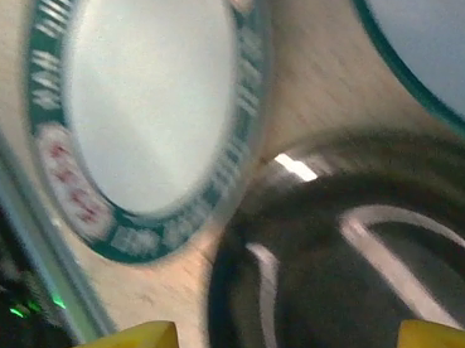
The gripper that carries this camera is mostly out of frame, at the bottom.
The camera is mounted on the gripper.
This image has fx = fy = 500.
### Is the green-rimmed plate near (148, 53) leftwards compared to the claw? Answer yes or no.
yes

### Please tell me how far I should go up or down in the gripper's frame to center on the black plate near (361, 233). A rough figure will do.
down 3 cm

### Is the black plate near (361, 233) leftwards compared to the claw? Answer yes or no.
no

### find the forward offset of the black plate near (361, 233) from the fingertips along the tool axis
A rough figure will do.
around 8 cm

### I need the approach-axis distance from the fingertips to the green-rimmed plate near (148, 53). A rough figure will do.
around 17 cm

